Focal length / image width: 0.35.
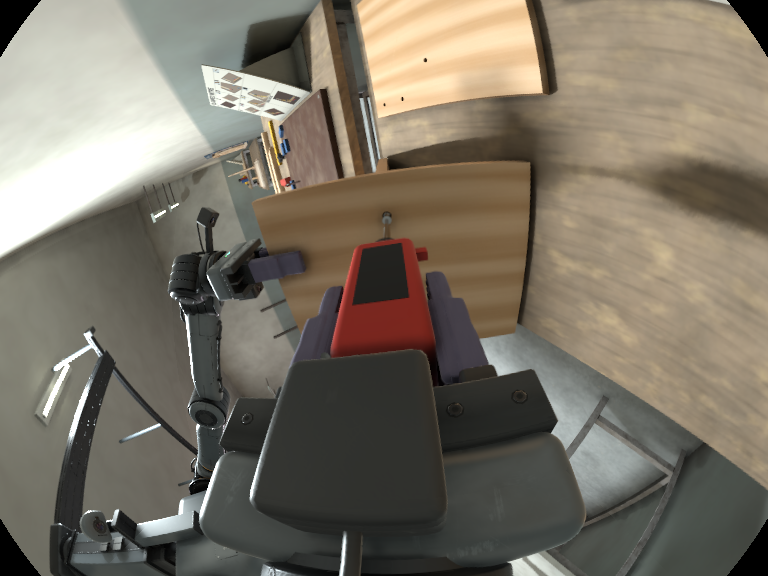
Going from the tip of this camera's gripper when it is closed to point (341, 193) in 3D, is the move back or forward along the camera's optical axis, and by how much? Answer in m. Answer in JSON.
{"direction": "forward", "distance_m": 0.133}

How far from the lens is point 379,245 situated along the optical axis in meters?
0.177

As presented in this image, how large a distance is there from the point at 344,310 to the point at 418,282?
39 mm

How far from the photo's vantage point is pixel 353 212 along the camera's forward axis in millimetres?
304

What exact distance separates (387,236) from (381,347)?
156mm

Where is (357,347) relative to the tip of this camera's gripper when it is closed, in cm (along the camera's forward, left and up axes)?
(-5.9, 1.2, -1.6)

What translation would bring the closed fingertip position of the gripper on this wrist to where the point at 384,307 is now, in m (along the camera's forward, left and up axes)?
(-0.042, 0.002, -0.002)

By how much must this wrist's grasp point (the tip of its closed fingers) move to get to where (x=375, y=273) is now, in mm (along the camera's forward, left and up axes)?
(-15, 7, 14)

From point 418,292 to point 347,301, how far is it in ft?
0.109

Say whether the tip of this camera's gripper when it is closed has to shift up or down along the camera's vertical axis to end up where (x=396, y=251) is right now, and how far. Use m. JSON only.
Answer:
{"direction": "up", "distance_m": 0.029}

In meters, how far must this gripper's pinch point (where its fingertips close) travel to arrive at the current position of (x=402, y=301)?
0.041

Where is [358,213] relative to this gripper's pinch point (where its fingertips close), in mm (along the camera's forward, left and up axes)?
(146, 32, 93)

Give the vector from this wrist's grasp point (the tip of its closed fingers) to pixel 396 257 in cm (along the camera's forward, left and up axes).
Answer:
(-0.2, -0.5, 2.4)

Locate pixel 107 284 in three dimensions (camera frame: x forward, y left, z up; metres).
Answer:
(2.033, 3.342, 0.042)

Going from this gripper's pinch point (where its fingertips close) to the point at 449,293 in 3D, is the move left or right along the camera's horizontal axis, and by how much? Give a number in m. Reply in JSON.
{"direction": "right", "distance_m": 0.030}

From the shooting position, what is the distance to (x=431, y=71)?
29.8 cm

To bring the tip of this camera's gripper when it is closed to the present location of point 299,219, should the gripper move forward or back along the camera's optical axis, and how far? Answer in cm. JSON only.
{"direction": "forward", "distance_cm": 15.0}

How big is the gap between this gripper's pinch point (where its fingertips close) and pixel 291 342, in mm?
6828

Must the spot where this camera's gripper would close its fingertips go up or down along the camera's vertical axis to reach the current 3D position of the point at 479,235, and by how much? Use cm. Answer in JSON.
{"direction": "up", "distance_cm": 7.1}

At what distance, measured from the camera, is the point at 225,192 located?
4363mm
